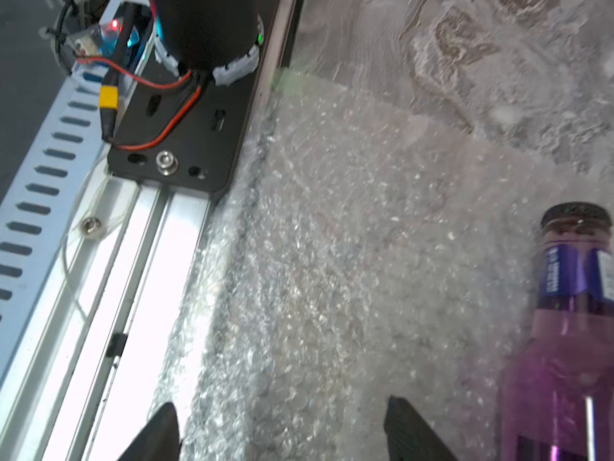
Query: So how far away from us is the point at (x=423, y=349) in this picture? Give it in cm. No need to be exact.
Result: Approximately 18 cm.
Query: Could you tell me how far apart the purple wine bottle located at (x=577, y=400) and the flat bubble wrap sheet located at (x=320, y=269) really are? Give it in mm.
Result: Approximately 119 mm.
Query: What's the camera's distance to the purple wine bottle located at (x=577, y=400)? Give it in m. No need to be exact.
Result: Approximately 0.14 m.
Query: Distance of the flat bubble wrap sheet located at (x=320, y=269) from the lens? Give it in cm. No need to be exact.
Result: Approximately 19 cm.
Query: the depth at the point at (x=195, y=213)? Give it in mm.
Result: Approximately 188 mm.
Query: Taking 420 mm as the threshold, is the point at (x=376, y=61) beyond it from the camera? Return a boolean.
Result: False
